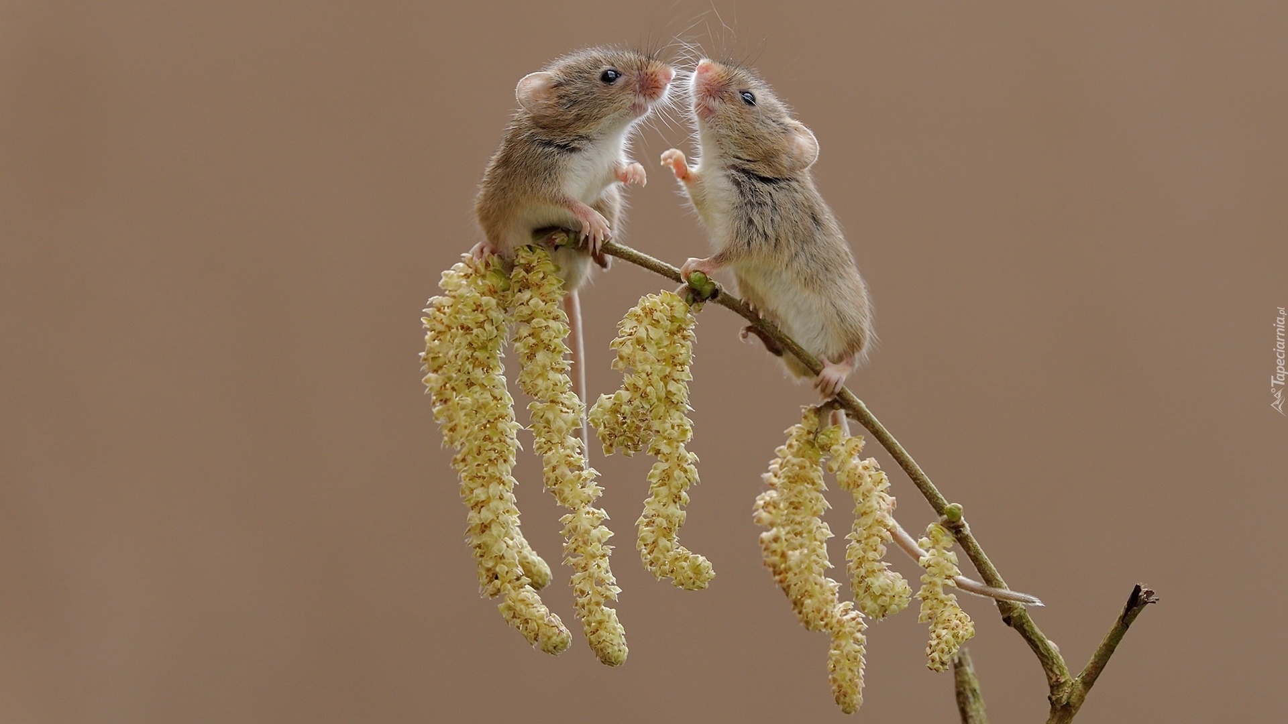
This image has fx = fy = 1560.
- camera-to-harvest mouse at (569,164) distance: 27.7 centimeters.
- real distance the branch at (942,508) to the harvest mouse at (569,164): 8.9 centimeters.
- distance from camera to the spot at (482,418): 24.2 centimeters.
- depth reading for the yellow catkin at (564,448): 24.5 centimeters.
- the branch at (942,508) observed depth: 24.8 centimeters.
